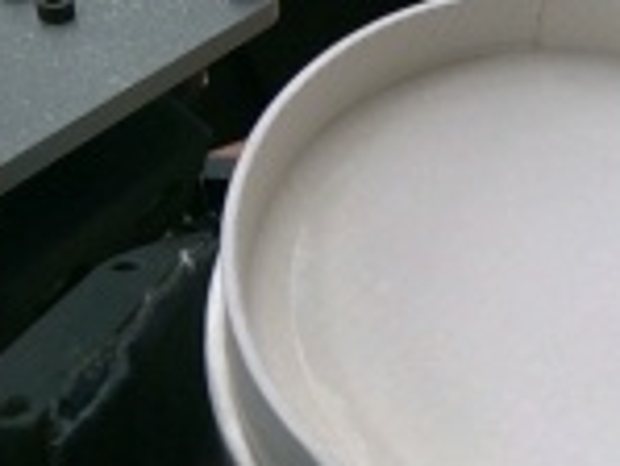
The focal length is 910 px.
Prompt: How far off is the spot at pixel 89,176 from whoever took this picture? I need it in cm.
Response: It's about 12.6 cm away.

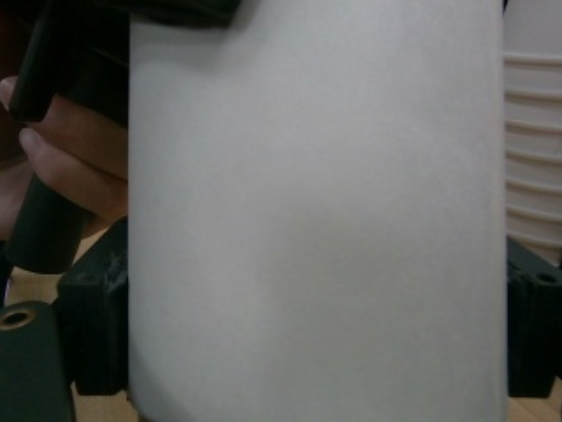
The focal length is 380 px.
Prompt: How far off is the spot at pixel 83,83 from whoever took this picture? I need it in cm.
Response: It's about 11.9 cm away.

